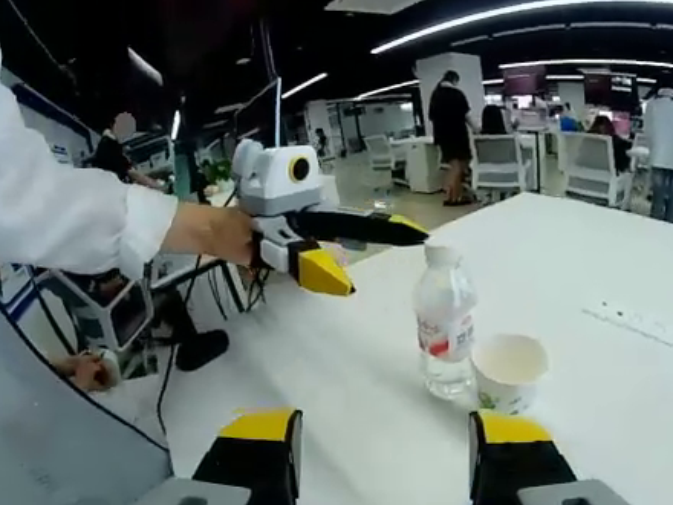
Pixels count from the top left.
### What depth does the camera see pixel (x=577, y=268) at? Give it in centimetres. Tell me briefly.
The camera is separated from pixel (x=577, y=268) by 47.8 centimetres.

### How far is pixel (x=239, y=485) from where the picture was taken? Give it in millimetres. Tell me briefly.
From the viewpoint of this photo, pixel (x=239, y=485) is 62 millimetres away.

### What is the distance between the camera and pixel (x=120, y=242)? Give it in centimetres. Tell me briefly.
The range from the camera to pixel (x=120, y=242) is 27.2 centimetres.

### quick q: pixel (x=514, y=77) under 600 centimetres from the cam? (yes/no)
Yes

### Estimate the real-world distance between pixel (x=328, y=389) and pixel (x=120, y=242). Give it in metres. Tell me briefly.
Pixel (x=328, y=389) and pixel (x=120, y=242) sit about 0.291 metres from each other.

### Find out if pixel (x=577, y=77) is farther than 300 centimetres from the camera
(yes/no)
Yes

